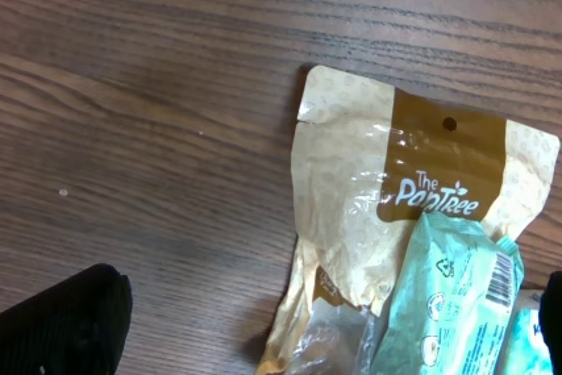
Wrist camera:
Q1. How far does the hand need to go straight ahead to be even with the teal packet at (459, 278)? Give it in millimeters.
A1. 81 mm

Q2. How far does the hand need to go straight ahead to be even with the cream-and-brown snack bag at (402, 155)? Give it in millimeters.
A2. 106 mm

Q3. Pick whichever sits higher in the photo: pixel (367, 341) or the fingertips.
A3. the fingertips

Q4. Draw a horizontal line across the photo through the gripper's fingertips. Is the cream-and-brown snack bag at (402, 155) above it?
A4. yes

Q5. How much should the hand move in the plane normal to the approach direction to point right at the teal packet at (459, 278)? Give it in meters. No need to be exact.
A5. right 0.06 m and down 0.07 m

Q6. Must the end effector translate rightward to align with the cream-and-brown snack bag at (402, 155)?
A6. yes

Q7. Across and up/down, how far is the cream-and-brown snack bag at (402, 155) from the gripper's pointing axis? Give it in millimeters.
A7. right 33 mm and down 23 mm

